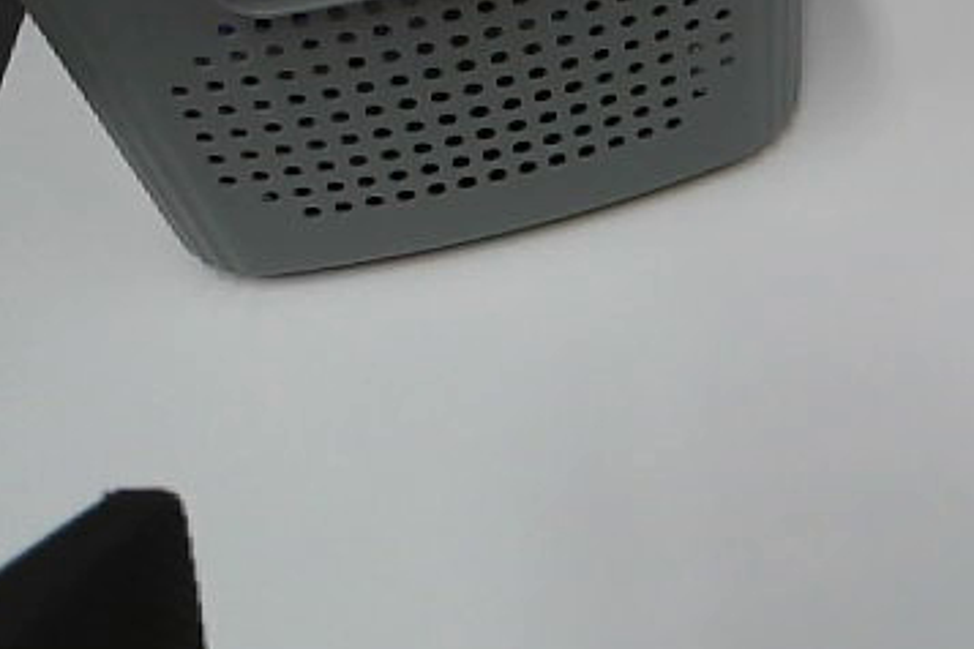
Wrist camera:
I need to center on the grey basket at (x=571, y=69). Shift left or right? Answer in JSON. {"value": "left"}
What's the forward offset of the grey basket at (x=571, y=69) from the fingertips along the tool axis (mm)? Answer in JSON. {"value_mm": 307}
